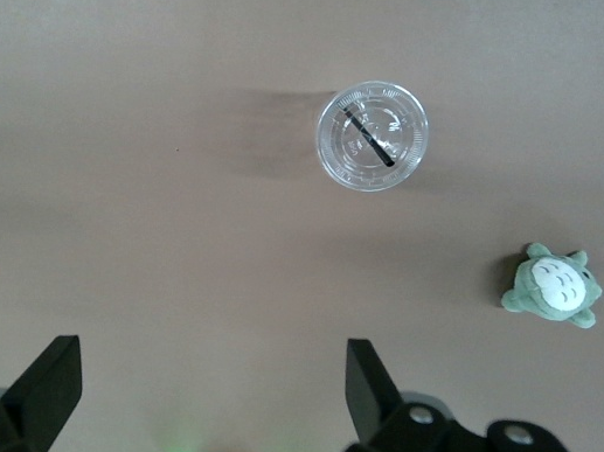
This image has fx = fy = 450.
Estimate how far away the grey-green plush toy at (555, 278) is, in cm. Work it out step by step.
Real size ~ 7.8 cm
Edges: (547, 318), (561, 255)
Size in pixels = sqrt((561 - 547)**2 + (318 - 255)**2) = 65 px
Depth = focal length * real size / size in pixels = 450 * 7.8 / 65 = 54.0 cm
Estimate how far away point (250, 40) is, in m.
0.513
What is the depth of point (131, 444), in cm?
66.9
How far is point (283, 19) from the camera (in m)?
0.507
